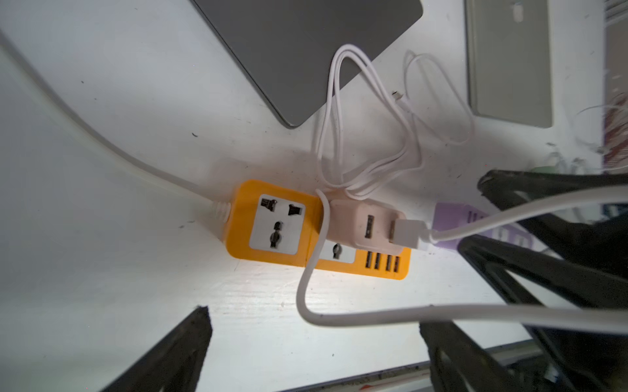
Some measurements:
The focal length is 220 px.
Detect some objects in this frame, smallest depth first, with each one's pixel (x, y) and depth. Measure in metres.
- orange power strip: [266, 222]; 0.145 m
- dark gray laptop: [287, 48]; 0.174 m
- white usb cable: [404, 102]; 0.236 m
- white usb cable: [409, 157]; 0.243 m

